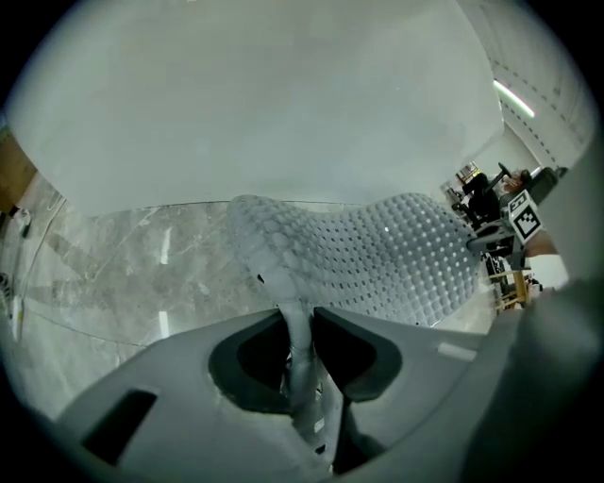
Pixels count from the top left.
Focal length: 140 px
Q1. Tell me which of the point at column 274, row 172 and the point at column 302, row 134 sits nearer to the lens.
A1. The point at column 302, row 134

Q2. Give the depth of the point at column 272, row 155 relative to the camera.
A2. ~27.5 cm

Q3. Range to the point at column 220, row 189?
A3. ~30.9 cm

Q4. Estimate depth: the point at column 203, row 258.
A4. ~27.7 cm

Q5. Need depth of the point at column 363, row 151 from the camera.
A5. ~30.8 cm

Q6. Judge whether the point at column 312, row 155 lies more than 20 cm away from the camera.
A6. Yep

